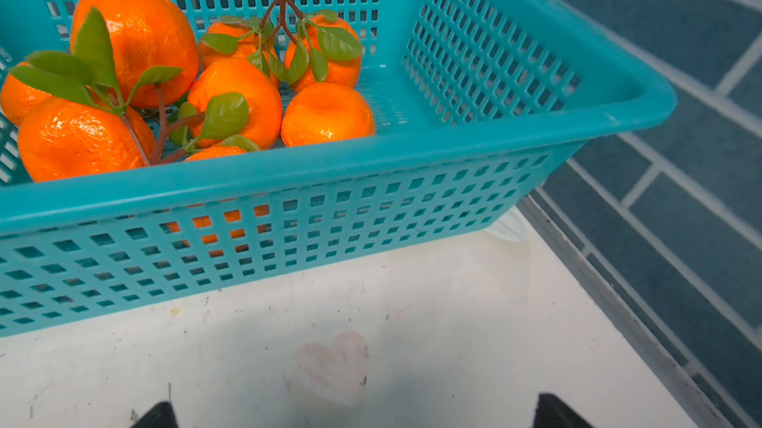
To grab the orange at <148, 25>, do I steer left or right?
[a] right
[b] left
b
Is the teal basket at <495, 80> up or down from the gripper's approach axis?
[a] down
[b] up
b
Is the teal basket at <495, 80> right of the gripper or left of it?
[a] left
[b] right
b
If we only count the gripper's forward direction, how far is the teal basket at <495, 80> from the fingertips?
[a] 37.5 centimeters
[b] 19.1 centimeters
b
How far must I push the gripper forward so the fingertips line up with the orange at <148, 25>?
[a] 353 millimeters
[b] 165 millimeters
b
